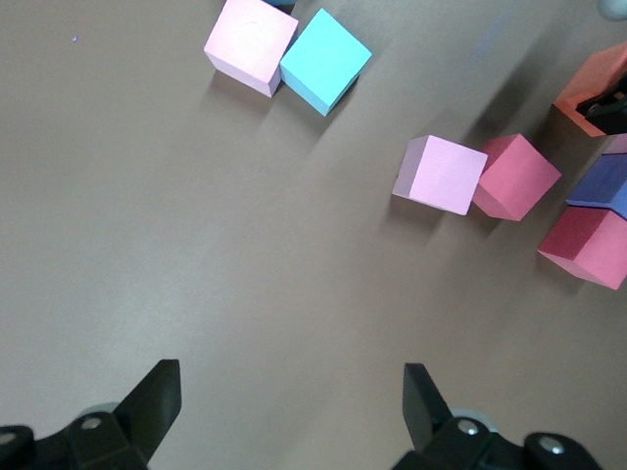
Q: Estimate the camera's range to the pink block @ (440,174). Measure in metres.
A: 0.350 metres
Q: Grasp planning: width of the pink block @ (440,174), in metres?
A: 0.077 metres
